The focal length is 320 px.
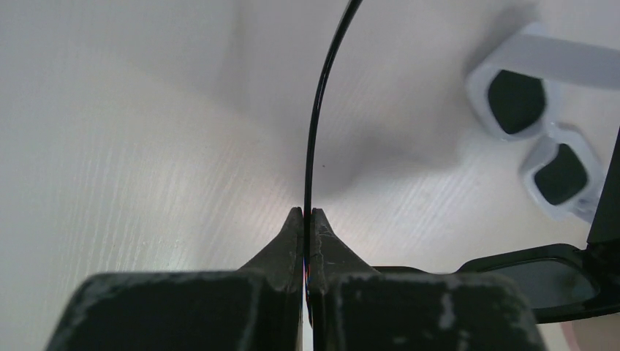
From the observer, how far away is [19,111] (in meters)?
0.138

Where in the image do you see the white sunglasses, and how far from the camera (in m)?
[537,142], 0.199 m

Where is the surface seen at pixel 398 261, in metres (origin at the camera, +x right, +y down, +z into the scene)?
(0.063, 0.060, 0.229)

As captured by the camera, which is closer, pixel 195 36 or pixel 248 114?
pixel 195 36

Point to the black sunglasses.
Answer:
[545,281]

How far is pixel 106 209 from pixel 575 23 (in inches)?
10.57

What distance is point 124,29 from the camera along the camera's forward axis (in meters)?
0.130

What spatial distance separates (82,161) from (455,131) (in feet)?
0.655

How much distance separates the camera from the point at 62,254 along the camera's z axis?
0.178 metres

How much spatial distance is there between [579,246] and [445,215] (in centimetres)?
14.4

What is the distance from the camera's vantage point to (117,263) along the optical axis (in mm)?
187

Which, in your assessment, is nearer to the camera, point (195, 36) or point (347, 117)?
point (195, 36)

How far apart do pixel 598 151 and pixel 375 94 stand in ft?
0.560

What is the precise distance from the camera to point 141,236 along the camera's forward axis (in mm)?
181

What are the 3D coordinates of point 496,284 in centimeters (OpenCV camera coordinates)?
(1.9, 1.1, 3.3)

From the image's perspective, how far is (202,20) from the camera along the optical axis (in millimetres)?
134

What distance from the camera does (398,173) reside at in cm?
19.1

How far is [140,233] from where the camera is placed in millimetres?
180
